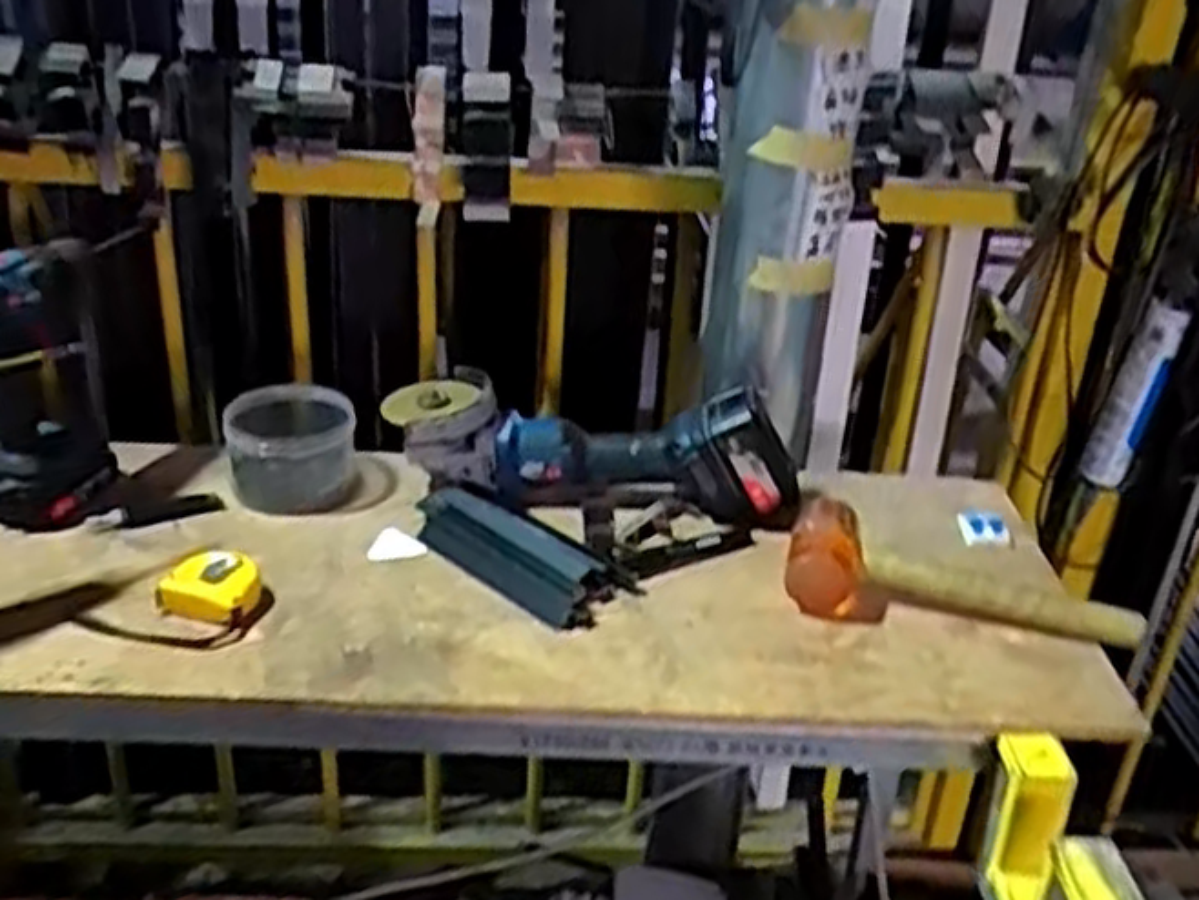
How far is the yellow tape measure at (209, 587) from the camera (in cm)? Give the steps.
Opposite edges: (154, 588), (263, 587)
Real span: about 8.7 cm
Apparent span = sqrt((263 - 154)^2 + (588 - 587)^2) = 109 px
Focal length: about 1250 px
Distance from the camera = focal length * real span / apparent span = 1250 * 8.7 / 109 = 99.8 cm
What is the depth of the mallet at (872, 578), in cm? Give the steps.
Opposite edges: (798, 516), (1140, 645)
Real span: about 30.7 cm
Apparent span = sqrt((1140 - 798)^2 + (645 - 516)^2) = 366 px
Distance from the camera = focal length * real span / apparent span = 1250 * 30.7 / 366 = 104.8 cm
